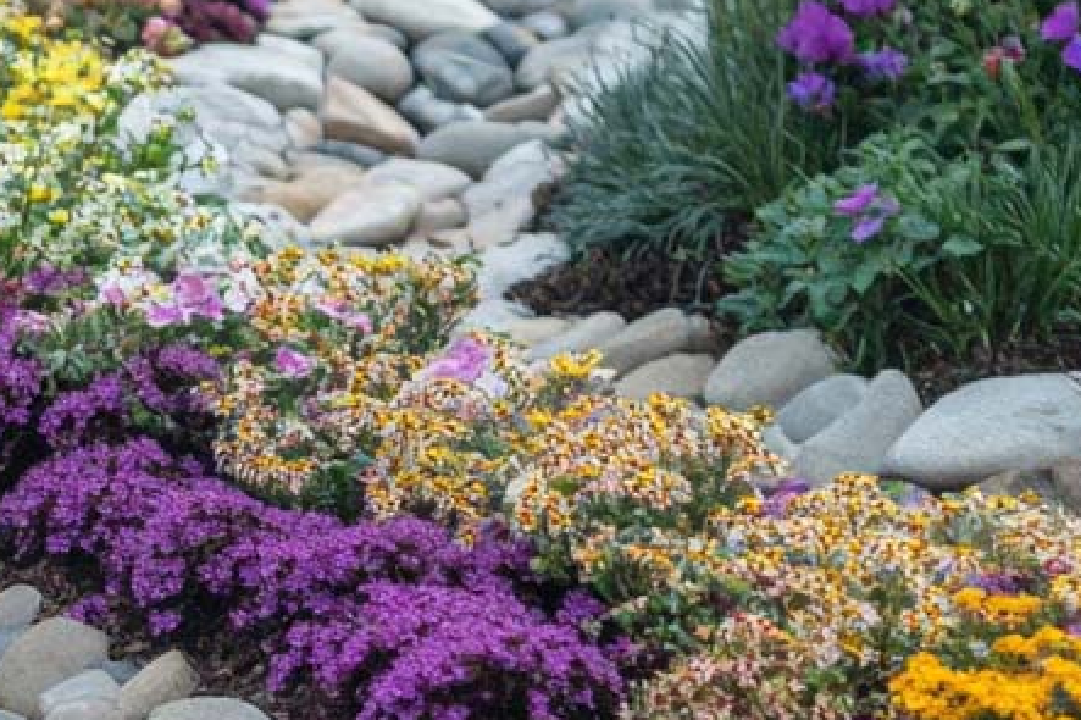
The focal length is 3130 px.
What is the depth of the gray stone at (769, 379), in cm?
519.1
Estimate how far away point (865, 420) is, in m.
4.949
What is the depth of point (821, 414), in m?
5.051
